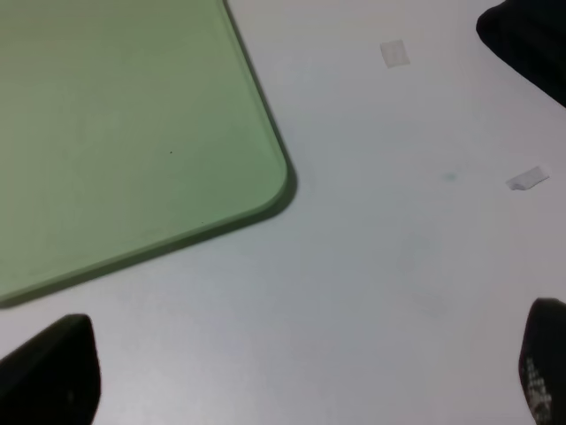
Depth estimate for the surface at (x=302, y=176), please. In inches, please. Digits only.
16.5
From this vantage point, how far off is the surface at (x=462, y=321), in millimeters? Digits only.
348
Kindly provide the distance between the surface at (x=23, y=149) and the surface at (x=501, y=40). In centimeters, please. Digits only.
41.1
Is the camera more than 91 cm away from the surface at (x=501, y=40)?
No.
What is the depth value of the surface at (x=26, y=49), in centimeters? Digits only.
53.5
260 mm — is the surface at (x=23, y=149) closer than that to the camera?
No.
